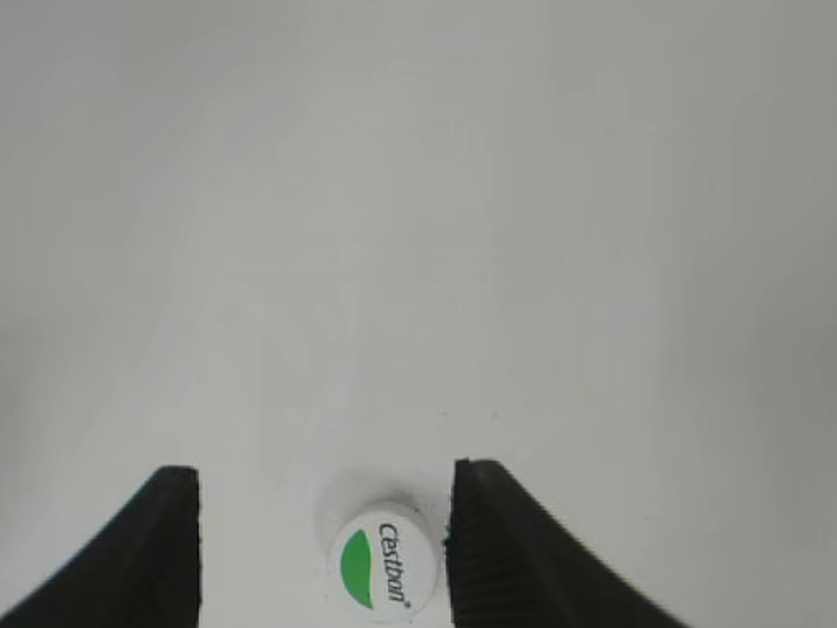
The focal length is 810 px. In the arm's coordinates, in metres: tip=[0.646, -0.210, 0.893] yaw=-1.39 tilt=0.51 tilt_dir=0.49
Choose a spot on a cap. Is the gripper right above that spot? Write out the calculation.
Cap: pixel (383, 565)
Spot straight below the gripper: (384, 463)
Offset right in the picture ~ 0.000 m
Offset up in the picture ~ -0.027 m
Picture right, in the arm's axes = (cos(yaw), sin(yaw)) = (cos(-1.39), sin(-1.39)) = (0.180, -0.984)
Picture up, in the arm's axes = (-sin(yaw), cos(yaw)) = (0.984, 0.180)
Move = offset right * picture right + offset up * picture up = 0.000 * (0.180, -0.984) + (-0.027) * (0.984, 0.180) = (-0.027, -0.005) m
Target = tip + move = (0.646, -0.210) + (-0.027, -0.005) = (0.619, -0.215) m
Distance to move = sqrt((-0.027)**2 + (-0.005)**2) = 0.027 m
Lined up (within 0.02 m)? 0.027 >= 0.02, so no
